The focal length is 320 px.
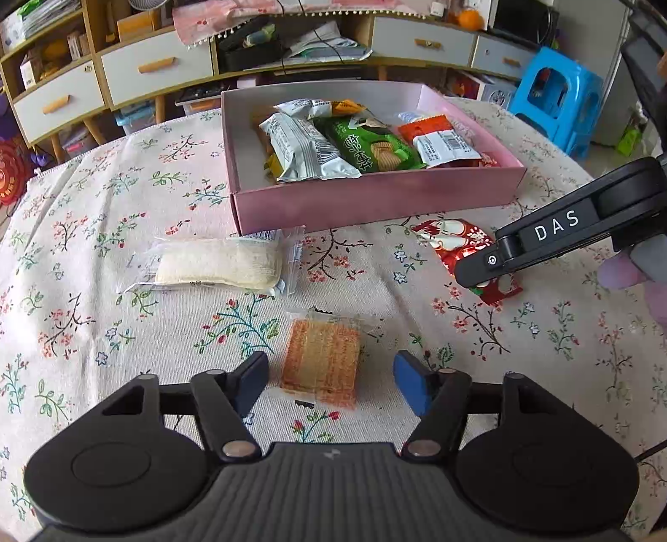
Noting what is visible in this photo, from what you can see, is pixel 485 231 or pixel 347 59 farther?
pixel 347 59

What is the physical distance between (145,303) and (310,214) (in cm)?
12.6

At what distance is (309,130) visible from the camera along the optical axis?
211 mm

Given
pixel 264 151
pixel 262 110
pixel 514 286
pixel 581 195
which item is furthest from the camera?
pixel 262 110

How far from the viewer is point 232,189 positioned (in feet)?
0.593

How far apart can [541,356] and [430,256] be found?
0.354ft

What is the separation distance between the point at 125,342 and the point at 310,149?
0.169 metres

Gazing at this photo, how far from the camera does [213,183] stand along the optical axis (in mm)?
255

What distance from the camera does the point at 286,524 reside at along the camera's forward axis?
0.125 feet

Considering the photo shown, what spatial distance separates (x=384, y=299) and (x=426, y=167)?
117 millimetres

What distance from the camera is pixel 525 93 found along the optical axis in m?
1.052

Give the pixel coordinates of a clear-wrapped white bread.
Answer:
(217, 262)

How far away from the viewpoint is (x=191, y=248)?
186mm

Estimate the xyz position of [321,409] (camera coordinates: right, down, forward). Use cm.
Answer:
(-0.6, 7.0, 14.9)

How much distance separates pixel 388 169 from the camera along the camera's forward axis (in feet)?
0.752

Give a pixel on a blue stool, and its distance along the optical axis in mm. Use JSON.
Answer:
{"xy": [557, 94], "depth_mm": 1106}

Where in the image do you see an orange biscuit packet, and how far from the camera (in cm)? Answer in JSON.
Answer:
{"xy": [318, 362], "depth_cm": 14.2}

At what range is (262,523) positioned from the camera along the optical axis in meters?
0.038

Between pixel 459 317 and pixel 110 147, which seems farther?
pixel 110 147

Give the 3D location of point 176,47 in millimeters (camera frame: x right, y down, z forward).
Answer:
(-484, -705, 701)
